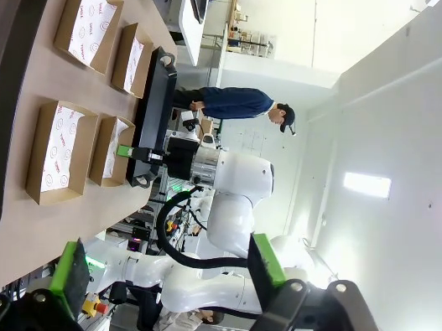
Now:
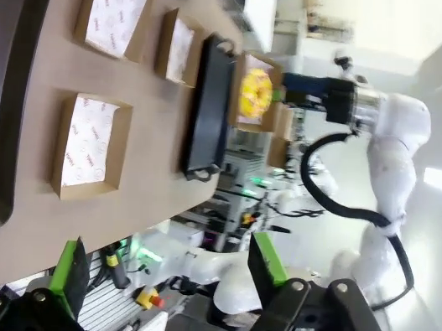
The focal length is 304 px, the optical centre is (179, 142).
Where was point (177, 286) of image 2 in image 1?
[107, 295]
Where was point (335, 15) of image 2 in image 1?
[255, 30]
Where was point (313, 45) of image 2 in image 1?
[232, 59]
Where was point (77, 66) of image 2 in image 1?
[54, 74]
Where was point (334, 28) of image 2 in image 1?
[253, 42]
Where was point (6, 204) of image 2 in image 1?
out of view
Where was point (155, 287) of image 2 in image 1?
[98, 295]
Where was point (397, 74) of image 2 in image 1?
[315, 86]
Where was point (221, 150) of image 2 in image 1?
hidden
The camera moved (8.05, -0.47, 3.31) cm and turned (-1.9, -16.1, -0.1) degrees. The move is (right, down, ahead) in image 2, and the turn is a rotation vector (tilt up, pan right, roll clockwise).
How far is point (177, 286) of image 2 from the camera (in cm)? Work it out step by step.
Same point in image 1: (107, 295)
Lens distortion: too large to triangulate
Estimated depth ≈ 222.7 cm
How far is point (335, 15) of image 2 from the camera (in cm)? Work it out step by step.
Same point in image 1: (255, 30)
Lens distortion: too large to triangulate
Estimated depth ≈ 379.4 cm
